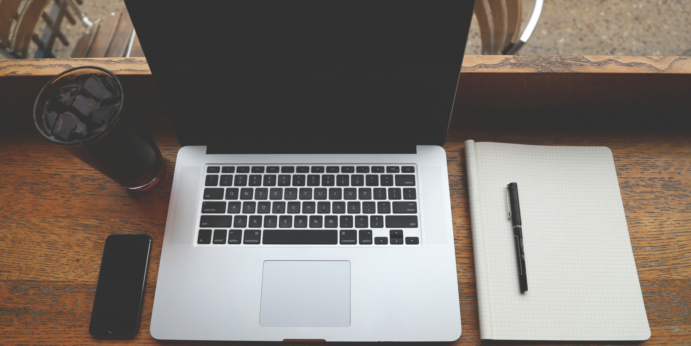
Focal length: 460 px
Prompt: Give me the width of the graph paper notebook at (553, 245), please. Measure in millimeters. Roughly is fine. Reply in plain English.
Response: Around 198 mm across.

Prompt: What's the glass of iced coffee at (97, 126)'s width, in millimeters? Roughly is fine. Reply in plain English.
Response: 88 mm or so.

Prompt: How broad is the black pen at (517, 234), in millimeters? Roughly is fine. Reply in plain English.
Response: Around 10 mm across.

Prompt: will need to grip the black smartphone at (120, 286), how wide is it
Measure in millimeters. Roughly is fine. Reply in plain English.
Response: Best guess: 55 mm.

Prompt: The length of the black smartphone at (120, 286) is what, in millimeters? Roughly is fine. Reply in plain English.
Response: Approximately 125 mm.

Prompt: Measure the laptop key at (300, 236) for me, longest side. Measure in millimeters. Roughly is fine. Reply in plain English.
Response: It comes to about 90 mm.

